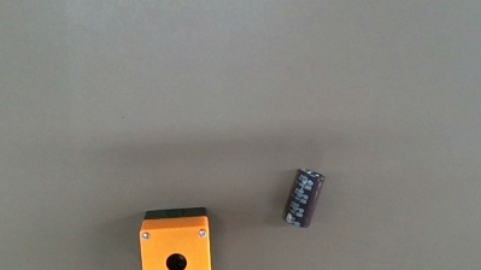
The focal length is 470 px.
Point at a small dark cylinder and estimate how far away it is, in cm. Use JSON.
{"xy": [303, 195], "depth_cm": 52.5}
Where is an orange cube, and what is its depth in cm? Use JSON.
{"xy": [176, 257], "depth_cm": 50.3}
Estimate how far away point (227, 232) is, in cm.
55.2
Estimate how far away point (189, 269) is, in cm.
49.7
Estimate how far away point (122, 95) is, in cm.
51.6
